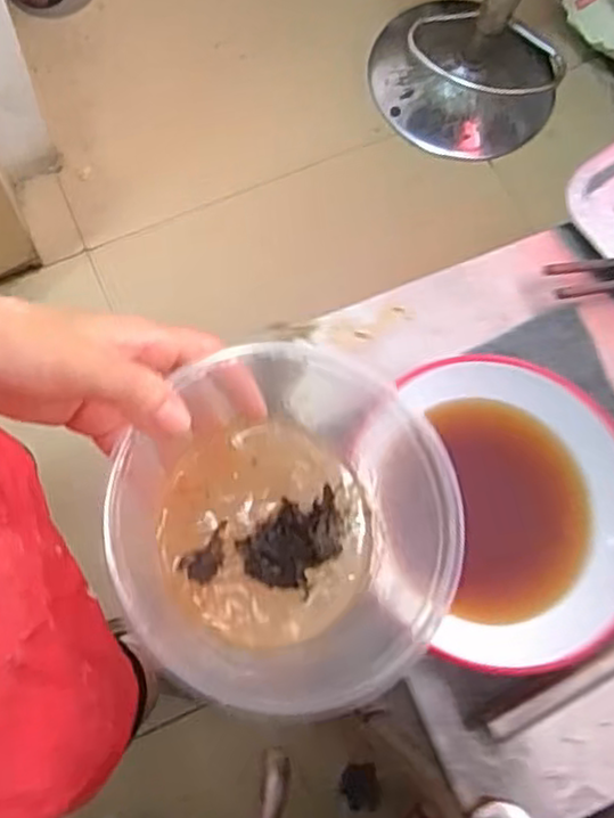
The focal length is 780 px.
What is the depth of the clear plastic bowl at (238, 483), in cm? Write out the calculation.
Edge pixels: (282, 342), (282, 720)
True size ≈ 17.5 cm
Size in the image = 720 - 342 = 378 px
Distance = focal length · true size / size in the image = 780 · 17.5 / 378 = 36.1 cm
